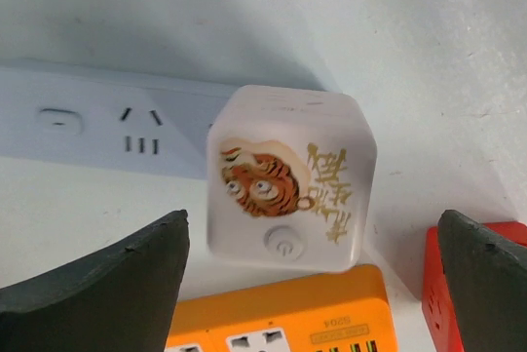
Compared with the fingertips, the red cube socket at column 437, row 304 sits off to the side by 6.7 cm right.
The camera is separated from the white power strip at column 67, row 114 by 18.9 cm.
In the gripper's forward direction, the gap from the tips to the red cube socket at column 437, row 304 measures 0.8 cm.
